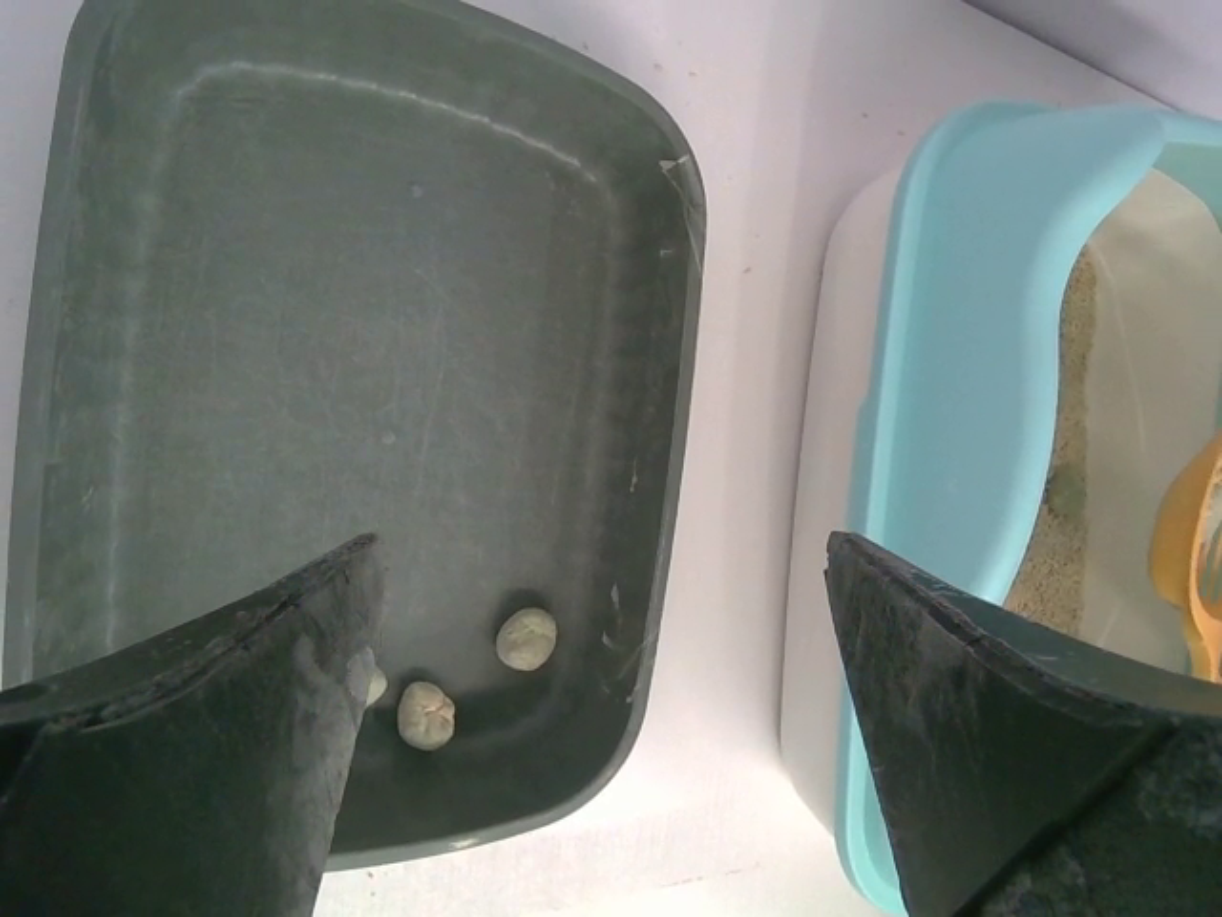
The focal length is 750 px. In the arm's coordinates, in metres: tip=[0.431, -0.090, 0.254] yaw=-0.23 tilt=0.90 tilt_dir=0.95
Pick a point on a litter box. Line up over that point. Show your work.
Litter box: pixel (930, 402)
Where the gripper would land: (398, 471)
Gap right in the image ≈ 0.237 m
Gap up in the image ≈ 0.032 m
Image right, in the arm's axes = (cos(yaw), sin(yaw)) = (cos(-0.23), sin(-0.23)) = (0.974, -0.228)
Image up, in the arm's axes = (-sin(yaw), cos(yaw)) = (0.228, 0.974)
Move = gap right · image right + gap up · image up = 0.237 · (0.974, -0.228) + 0.032 · (0.228, 0.974) = (0.238, -0.023) m
New position = tip + move = (0.431, -0.090) + (0.238, -0.023) = (0.669, -0.113) m
Length of the move = √(0.238² + (-0.023)²) = 0.239 m
Already lined up (within 0.02 m)? 0.239 ≥ 0.02, so no
